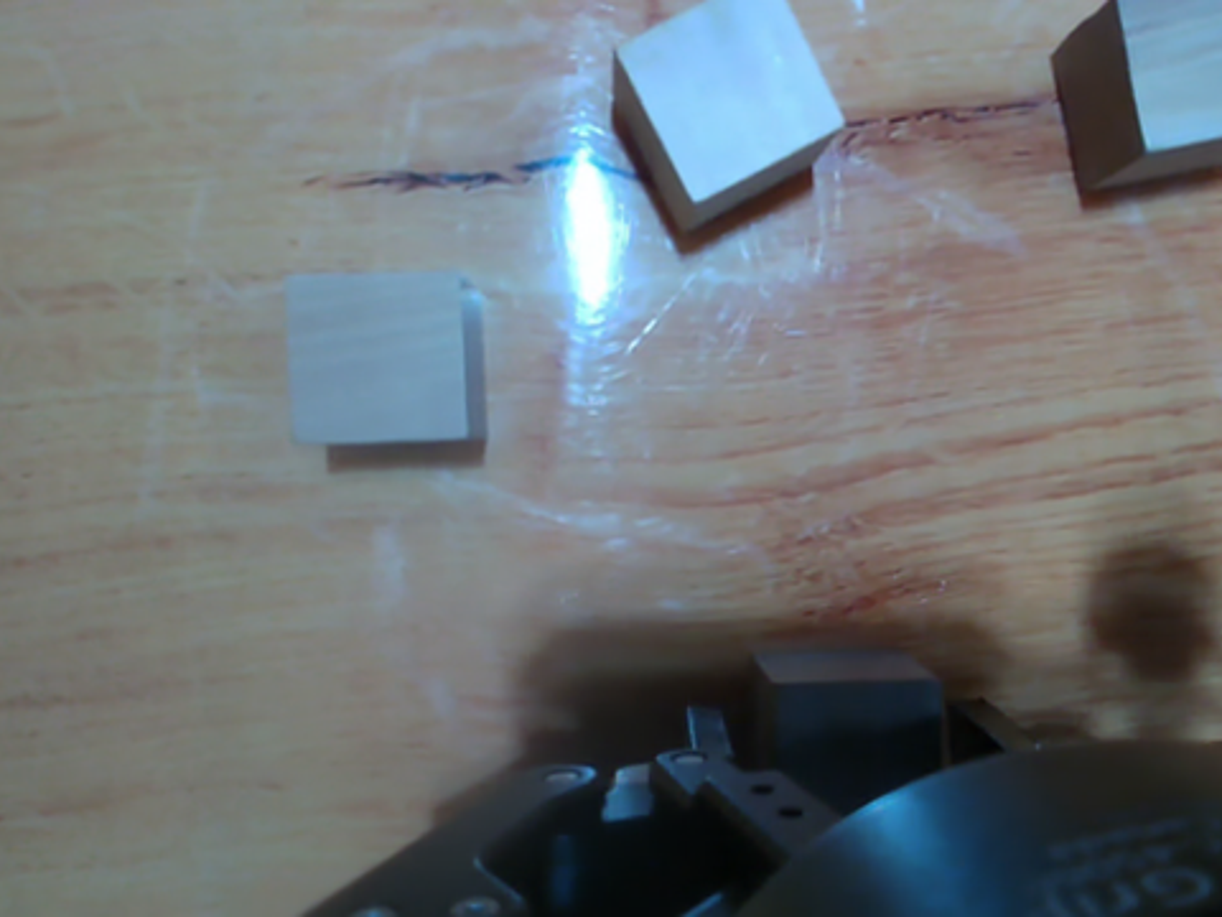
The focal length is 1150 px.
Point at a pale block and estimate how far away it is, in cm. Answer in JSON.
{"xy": [383, 327], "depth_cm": 19.5}
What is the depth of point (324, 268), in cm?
22.4
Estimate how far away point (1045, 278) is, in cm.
22.9
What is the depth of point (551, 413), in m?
0.227
